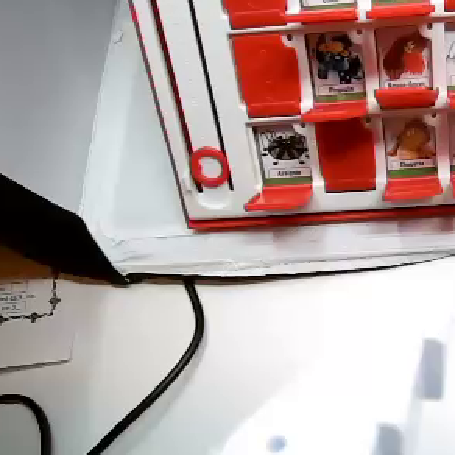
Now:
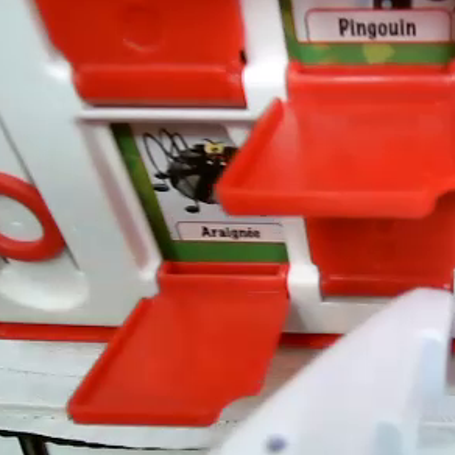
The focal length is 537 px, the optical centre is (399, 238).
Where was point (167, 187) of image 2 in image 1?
[267, 154]
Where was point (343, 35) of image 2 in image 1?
[330, 92]
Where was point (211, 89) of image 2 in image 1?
[289, 109]
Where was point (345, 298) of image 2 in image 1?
[334, 191]
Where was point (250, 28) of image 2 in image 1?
[302, 90]
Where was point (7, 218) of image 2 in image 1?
[209, 168]
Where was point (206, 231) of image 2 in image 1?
[279, 172]
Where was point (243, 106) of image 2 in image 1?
[299, 114]
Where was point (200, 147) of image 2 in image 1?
[280, 136]
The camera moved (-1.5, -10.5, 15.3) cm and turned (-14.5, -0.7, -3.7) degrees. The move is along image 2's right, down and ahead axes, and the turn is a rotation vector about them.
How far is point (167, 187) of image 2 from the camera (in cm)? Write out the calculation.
In image 1: (267, 154)
Lens distortion: small
With the camera's turn undone = (267, 154) rotated by (14.5, 0.7, 3.7) degrees = (275, -3)
Parallax in y = -3 − 187 = -190 px
Pixels from centre = -3 − 238 = -241 px
Depth = (focal length × move down − pixels from centre × move ahead) / parallax = (537 × (-10.5) − (-241) × 15.3) / (-190) = (-5638.5 − (-3687.3)) / (-190) = -1951.2 / (-190) = 10.3 cm
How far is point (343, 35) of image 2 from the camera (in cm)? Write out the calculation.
In image 1: (330, 92)
Lens distortion: small
With the camera's turn undone = (330, 92) rotated by (14.5, 0.7, 3.7) degrees = (345, -73)
Parallax in y = -73 − 35 = -108 px
Pixels from centre = -73 − 238 = -311 px
Depth = (focal length × move down − pixels from centre × move ahead) / parallax = (537 × (-10.5) − (-311) × 15.3) / (-108) = (-5638.5 − (-4758.3)) / (-108) = -880.2 / (-108) = 8.2 cm
